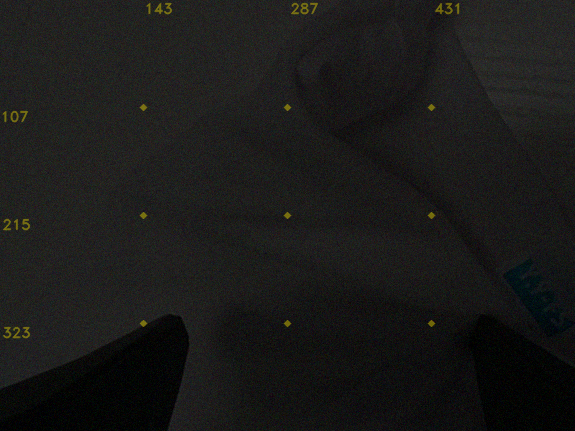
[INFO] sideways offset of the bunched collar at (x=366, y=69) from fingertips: Right: 10 millimeters.
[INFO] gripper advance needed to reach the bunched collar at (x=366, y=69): 44 millimeters.
